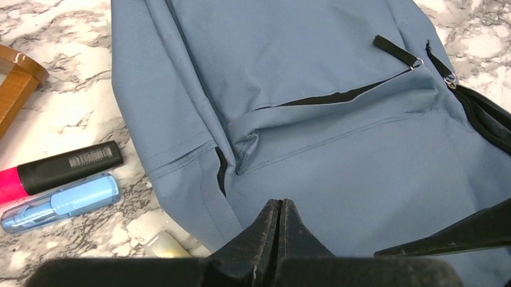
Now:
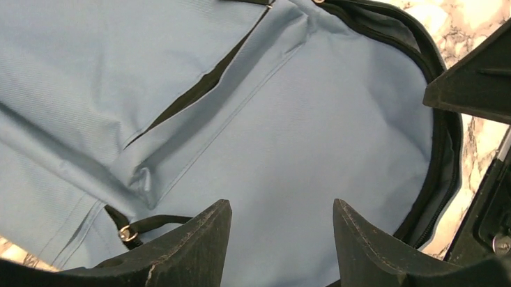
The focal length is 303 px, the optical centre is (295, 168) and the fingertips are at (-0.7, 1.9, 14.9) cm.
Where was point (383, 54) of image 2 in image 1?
[493, 155]
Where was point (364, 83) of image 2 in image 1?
[466, 170]
